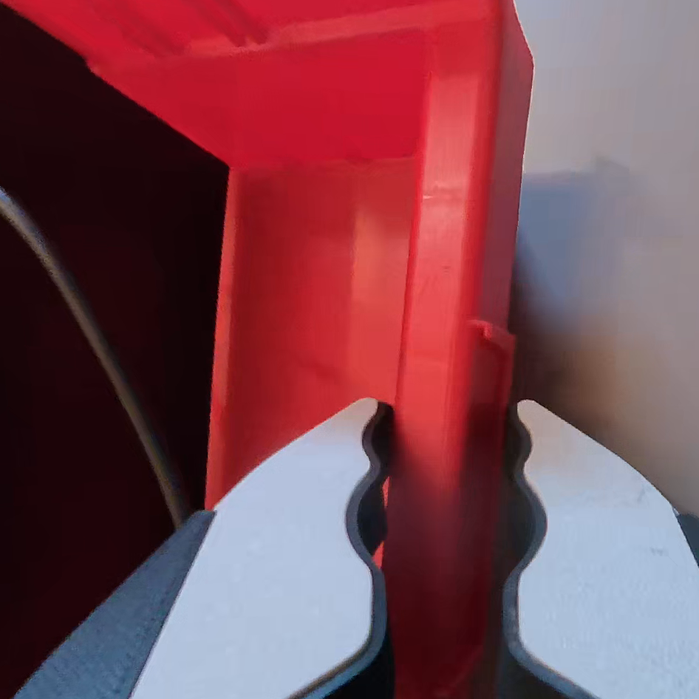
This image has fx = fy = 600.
Query: What's the spatial distance between the surface at [581, 590] and the surface at [241, 332]?
Result: 14.5 centimetres
Query: Which one is more distant from the lens: the surface at [129, 491] or the surface at [590, 516]?
Result: the surface at [129, 491]
Query: How far does the camera sit from the surface at [581, 590]?
Result: 7.2 centimetres
Query: What's the camera's distance to the surface at [423, 349]?
Result: 11.8 centimetres
Query: Depth reading at the surface at [546, 18]?
Result: 17.1 centimetres
Query: Compute the depth of the surface at [226, 275] in camera coordinates.
Result: 20.2 centimetres
